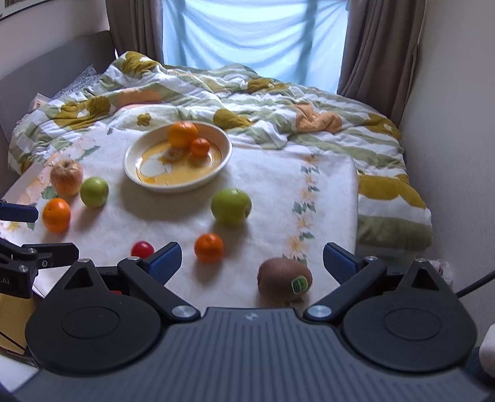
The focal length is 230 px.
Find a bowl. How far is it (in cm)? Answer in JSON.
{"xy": [207, 130], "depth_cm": 44.5}
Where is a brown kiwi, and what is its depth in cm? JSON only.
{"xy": [284, 280], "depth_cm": 22.6}
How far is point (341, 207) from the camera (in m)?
0.341
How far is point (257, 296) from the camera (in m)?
0.249
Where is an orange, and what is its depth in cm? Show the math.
Location: (208, 246)
Endpoints: (208, 233), (208, 263)
Apparent size = 263 - 233 = 30 px
Real size ≈ 3.6 cm
Distance from the camera = focal length × real size / apparent size = 230 × 3.6 / 30 = 27.6 cm
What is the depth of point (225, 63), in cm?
145.6
